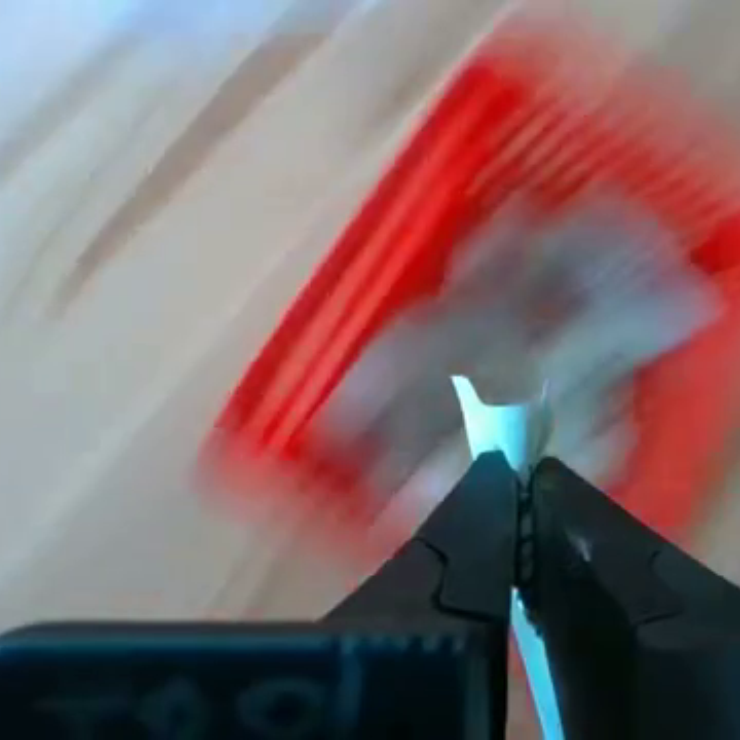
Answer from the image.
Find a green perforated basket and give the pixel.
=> There isn't a green perforated basket in this view.
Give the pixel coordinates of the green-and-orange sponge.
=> There isn't a green-and-orange sponge in this view.
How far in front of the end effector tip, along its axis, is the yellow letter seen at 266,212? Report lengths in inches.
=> There isn't a yellow letter in this view.
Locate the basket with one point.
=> 502,309
